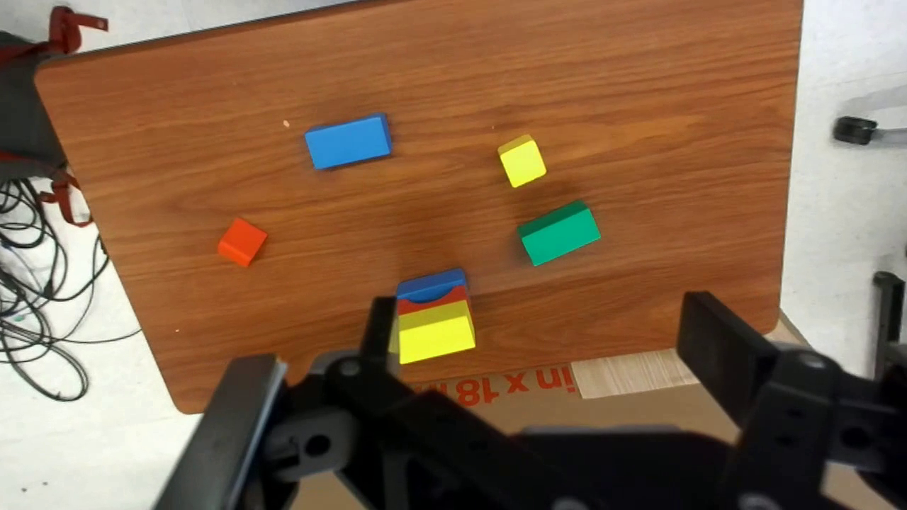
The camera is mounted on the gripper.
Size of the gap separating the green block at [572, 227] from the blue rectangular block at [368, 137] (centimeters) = 12.3
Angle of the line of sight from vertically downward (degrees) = 22
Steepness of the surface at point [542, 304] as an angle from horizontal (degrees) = 0
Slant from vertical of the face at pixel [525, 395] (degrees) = 6
